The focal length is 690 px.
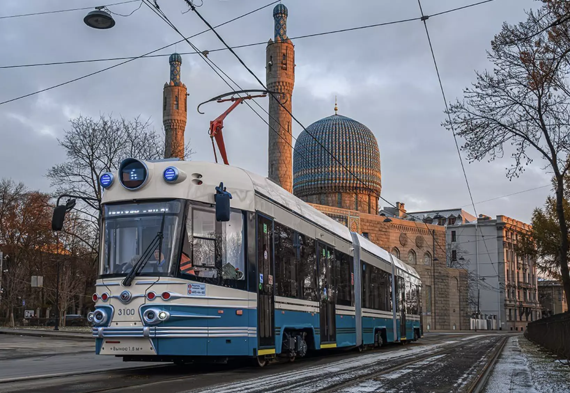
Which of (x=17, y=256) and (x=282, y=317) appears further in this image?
(x=17, y=256)

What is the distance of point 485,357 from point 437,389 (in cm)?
823

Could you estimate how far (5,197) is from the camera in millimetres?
53688

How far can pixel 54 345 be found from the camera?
22.3 metres

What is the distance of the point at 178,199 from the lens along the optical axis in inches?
390

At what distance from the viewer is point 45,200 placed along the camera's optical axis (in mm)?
50812

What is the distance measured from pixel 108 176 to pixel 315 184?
206 feet

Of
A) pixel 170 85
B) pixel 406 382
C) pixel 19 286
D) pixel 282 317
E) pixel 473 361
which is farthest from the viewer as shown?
pixel 170 85

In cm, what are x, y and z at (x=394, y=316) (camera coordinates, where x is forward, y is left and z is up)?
(2095, -334, -367)

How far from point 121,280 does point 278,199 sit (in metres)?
3.41

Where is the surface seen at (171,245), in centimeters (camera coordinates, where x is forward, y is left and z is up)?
(956, 158, -69)

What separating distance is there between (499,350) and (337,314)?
26.6 feet

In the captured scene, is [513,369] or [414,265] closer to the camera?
[513,369]

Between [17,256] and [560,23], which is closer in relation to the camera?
[560,23]

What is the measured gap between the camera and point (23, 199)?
181 ft

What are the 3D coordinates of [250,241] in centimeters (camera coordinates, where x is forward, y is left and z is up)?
(1059, 53, -70)

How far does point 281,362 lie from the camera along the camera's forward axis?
494 inches

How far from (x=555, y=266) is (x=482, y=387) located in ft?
85.6

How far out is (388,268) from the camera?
2052 centimetres

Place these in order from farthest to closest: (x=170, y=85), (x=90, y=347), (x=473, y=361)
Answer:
(x=170, y=85)
(x=90, y=347)
(x=473, y=361)

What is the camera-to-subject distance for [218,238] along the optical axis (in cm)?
1016

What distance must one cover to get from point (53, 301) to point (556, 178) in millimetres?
46537

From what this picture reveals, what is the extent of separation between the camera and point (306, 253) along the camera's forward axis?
13.0 meters
